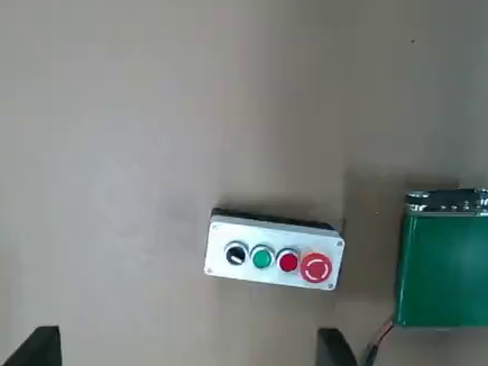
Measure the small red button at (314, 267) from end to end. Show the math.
Real size ≈ 3.9 cm
Edge pixels: (301, 267), (332, 267)
Size in pixels = 332 - 301 = 31 px
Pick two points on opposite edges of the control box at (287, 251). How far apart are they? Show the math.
Real size ≈ 17.0 cm
Edge pixels: (208, 241), (341, 259)
Size in pixels = √((341 - 208)² + (259 - 241)²) = 134 px
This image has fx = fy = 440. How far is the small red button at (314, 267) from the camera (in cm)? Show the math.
Distance from the camera = focal length × real size / size in pixels = 440 × 3.9 / 31 = 55.4 cm
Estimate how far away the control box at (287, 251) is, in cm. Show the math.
Distance from the camera = focal length × real size / size in pixels = 440 × 17.0 / 134 = 55.8 cm
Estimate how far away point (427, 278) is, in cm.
55.7
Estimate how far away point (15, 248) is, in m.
0.615
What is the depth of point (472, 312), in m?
0.565
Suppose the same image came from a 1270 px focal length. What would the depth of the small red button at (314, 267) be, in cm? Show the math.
Distance from the camera = focal length × real size / size in pixels = 1270 × 3.9 / 31 = 159.8 cm
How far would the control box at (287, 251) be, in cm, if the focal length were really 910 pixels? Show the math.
Distance from the camera = focal length × real size / size in pixels = 910 × 17.0 / 134 = 115.4 cm
